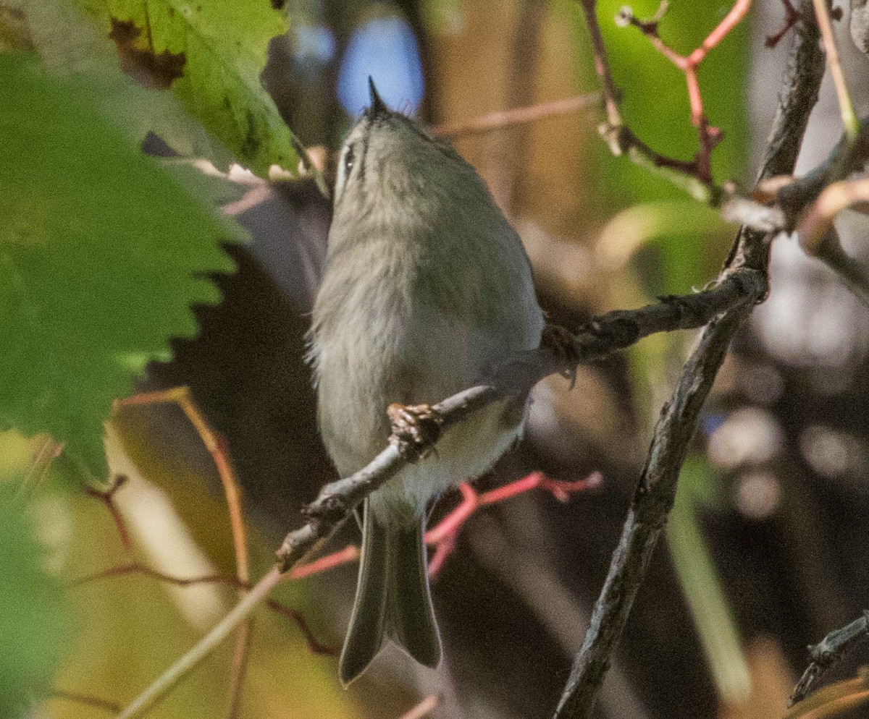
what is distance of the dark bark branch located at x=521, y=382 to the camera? Approx. 23.0 centimeters.
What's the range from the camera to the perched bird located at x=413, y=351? Approx. 26.0 centimeters.
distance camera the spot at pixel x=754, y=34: Approx. 27.1 centimeters.
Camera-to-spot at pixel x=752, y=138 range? Approx. 26.7 centimeters.
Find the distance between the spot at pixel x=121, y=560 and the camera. Approx. 24.7 centimeters.
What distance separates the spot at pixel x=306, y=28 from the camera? Approx. 29.0 centimeters.
